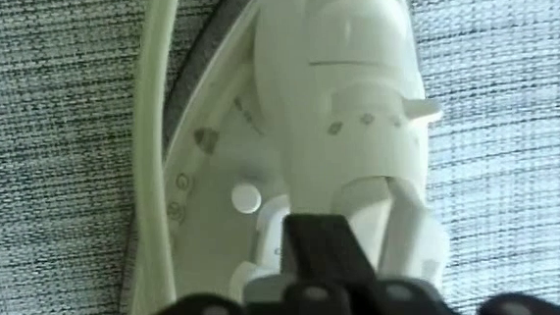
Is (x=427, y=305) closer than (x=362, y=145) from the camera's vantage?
Yes

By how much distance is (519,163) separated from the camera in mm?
322

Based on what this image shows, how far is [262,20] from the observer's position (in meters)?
0.24

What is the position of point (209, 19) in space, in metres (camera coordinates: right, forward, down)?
(-0.027, 0.271, -0.052)

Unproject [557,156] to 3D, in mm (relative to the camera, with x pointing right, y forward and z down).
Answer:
(116, 324, 0)

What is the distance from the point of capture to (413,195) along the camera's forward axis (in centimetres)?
18.5

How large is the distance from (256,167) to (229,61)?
3.7 centimetres

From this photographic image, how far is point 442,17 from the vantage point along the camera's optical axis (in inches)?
11.64

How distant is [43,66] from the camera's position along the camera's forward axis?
273mm

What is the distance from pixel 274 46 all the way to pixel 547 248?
0.18 metres

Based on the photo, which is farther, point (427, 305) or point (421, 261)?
point (421, 261)

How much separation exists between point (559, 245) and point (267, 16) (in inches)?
7.22

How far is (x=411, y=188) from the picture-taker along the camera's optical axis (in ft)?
0.61

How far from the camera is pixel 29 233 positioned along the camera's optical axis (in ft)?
0.96

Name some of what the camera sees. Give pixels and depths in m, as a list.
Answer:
- small round white button (246, 197): 0.235 m
- iron (355, 59): 0.211 m
- side lever (423, 110): 0.207 m

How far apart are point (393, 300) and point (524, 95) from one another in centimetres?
20.7

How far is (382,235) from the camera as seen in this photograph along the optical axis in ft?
0.59
